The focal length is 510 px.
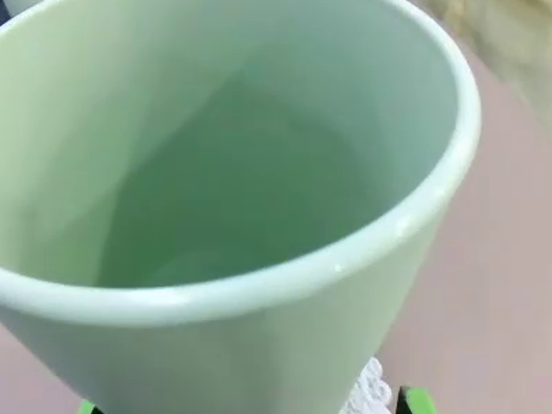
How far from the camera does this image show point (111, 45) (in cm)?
10.2

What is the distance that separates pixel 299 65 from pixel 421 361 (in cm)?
14.6

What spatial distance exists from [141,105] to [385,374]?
0.147m

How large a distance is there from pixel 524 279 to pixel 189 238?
171 mm

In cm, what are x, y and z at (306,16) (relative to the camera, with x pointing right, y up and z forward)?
(0.6, 3.9, 9.8)

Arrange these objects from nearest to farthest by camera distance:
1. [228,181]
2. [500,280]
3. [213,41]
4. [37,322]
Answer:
[37,322]
[213,41]
[228,181]
[500,280]

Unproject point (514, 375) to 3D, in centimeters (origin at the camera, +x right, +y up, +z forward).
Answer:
(10.4, -7.0, 19.4)

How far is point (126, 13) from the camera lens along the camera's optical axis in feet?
0.325

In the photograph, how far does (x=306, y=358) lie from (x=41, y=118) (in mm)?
73

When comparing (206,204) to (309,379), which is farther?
(206,204)

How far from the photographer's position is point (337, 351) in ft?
0.234

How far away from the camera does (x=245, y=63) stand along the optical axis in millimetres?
110

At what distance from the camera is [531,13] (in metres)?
0.446

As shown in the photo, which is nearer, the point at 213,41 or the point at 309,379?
the point at 309,379

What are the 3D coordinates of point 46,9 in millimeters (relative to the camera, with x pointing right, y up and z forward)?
(-45, 41, 90)

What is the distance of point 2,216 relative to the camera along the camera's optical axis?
8.9 cm

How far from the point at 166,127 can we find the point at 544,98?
50.5 centimetres

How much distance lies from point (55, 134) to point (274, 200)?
2.31 inches

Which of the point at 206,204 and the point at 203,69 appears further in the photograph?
the point at 206,204

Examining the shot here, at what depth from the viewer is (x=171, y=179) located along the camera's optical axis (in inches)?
5.08

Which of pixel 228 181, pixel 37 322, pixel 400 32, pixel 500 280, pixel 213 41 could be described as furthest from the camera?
pixel 500 280

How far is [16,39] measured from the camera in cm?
8.8

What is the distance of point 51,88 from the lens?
9.8cm
